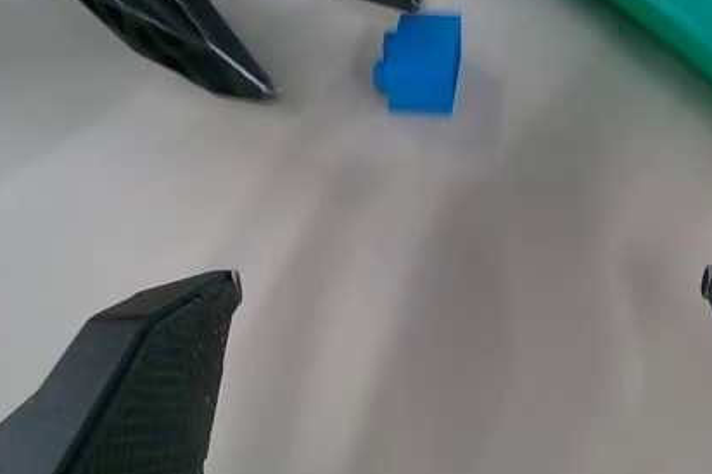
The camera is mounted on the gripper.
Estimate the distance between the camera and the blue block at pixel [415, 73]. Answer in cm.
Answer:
20.0 centimeters
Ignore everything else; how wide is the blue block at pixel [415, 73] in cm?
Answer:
2.3 centimeters
